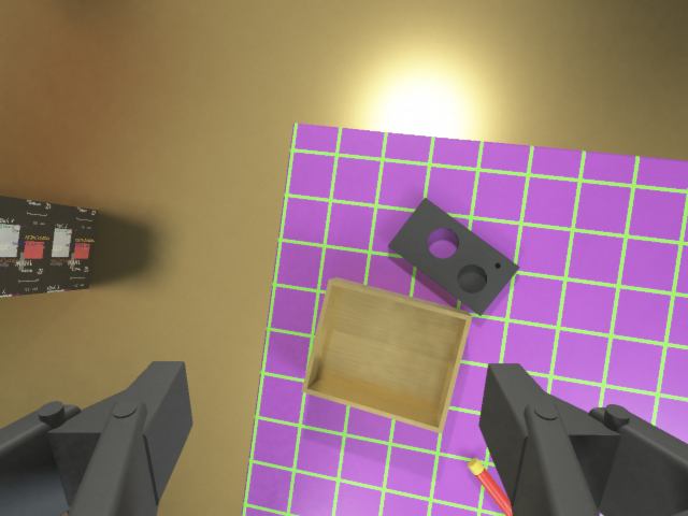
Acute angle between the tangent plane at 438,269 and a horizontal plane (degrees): 0
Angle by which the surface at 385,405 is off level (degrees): 90
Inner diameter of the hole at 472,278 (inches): 1.2
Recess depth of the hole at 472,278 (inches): 0.3
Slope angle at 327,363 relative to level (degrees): 0
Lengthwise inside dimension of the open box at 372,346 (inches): 5.4
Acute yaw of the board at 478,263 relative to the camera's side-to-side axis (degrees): 37
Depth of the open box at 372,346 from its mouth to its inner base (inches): 1.7
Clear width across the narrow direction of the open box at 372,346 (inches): 4.3
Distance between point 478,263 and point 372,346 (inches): 5.7
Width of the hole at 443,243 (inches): 1.3
